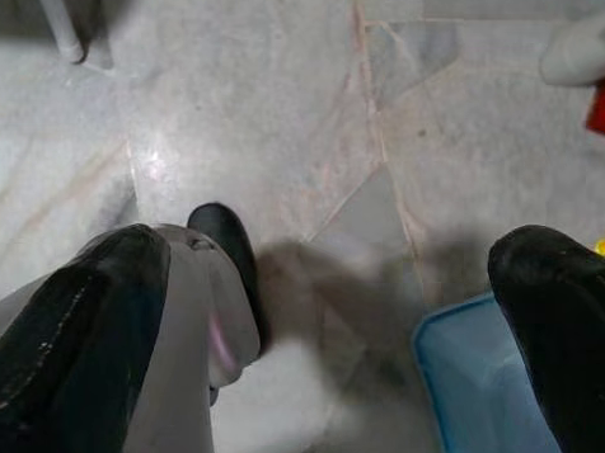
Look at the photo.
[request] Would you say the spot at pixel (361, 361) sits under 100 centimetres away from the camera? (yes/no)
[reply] yes
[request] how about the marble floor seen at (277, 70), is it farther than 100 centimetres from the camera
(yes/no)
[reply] no
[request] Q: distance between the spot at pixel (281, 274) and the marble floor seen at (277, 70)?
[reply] 24.1 centimetres
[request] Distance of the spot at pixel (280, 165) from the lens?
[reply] 60.3 centimetres
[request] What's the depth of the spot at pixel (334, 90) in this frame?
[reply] 60.4 centimetres
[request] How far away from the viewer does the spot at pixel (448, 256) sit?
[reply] 63.2 centimetres
